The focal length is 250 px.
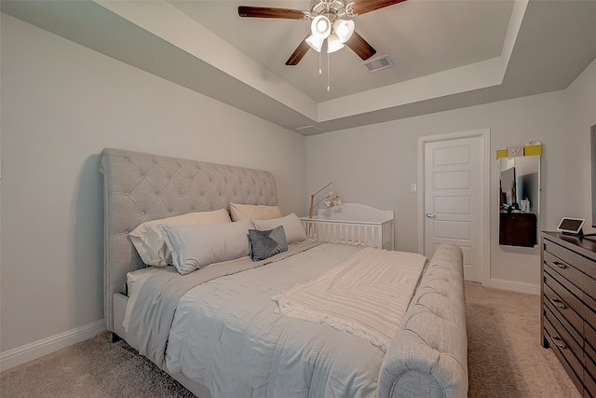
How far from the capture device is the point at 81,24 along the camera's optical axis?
5.45 ft

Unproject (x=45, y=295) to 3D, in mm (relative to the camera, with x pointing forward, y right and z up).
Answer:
(1731, -1768, -671)

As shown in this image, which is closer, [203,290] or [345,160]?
[203,290]

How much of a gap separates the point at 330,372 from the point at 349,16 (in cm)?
206

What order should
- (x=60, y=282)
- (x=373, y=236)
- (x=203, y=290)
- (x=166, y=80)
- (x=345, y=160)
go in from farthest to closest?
1. (x=345, y=160)
2. (x=373, y=236)
3. (x=166, y=80)
4. (x=60, y=282)
5. (x=203, y=290)

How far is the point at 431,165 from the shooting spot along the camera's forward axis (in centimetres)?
342

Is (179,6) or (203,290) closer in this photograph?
(203,290)

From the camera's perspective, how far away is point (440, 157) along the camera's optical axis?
133 inches

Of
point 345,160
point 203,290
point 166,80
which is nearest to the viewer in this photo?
point 203,290

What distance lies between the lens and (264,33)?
7.02 ft

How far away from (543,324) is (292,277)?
194cm

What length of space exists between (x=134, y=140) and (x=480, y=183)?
3.85 metres

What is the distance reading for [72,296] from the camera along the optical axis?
1851 mm

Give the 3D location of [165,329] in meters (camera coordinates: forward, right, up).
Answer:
(1.37, -0.73, -0.72)

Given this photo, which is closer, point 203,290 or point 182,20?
point 203,290

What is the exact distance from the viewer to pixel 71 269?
184 centimetres

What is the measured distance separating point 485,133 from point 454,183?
68 centimetres

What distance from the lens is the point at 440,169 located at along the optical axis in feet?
11.1

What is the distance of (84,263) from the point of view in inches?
75.0

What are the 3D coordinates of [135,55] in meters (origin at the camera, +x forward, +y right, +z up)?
(1.99, -1.31, 1.15)

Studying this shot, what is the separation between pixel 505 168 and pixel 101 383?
416 cm

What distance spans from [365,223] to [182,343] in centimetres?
243

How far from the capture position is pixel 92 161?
1.93 meters
